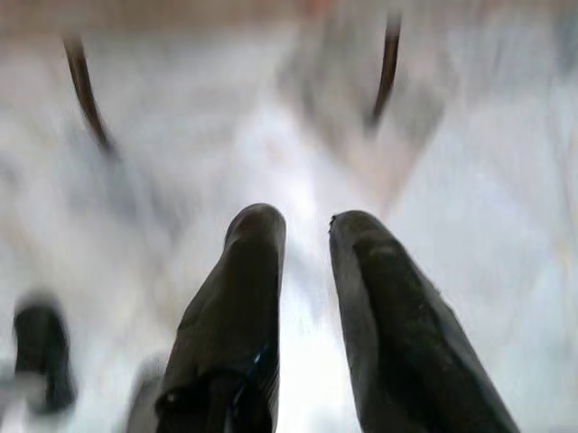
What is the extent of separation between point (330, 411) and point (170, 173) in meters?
0.498

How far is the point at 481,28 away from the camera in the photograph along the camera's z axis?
2.573 ft

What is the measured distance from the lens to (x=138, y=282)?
60.8cm

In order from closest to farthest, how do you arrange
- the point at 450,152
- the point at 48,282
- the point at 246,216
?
1. the point at 246,216
2. the point at 48,282
3. the point at 450,152

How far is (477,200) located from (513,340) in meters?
0.273

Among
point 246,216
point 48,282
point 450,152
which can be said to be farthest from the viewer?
point 450,152

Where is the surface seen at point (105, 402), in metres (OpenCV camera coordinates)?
(-0.286, 0.306, 0.584)

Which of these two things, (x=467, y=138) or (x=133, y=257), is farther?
(x=467, y=138)

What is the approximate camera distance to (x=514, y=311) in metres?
0.678

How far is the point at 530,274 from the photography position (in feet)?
2.276

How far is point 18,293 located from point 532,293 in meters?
0.919

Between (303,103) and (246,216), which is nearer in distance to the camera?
(246,216)

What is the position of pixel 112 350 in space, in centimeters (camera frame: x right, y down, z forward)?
(-27.8, 22.4, 59.1)

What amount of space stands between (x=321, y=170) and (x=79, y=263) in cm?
44.3

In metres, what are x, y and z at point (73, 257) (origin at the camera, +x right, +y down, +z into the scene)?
(-0.347, 0.072, 0.600)

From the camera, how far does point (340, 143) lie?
669 millimetres

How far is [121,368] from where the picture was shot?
0.592 m

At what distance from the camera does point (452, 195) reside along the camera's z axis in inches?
27.15

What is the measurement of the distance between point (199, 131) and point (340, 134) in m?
0.260

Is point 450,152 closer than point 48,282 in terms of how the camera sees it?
No

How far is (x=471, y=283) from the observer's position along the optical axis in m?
0.673

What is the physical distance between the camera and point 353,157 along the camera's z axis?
66.9 cm

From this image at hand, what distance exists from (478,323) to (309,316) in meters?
0.324
